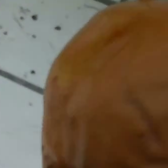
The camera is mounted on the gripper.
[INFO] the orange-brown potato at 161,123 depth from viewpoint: 9 cm.
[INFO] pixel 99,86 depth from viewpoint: 10 cm.
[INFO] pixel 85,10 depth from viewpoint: 16 cm.
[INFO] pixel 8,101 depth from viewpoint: 18 cm.
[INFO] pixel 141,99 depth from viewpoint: 9 cm.
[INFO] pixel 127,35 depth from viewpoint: 10 cm.
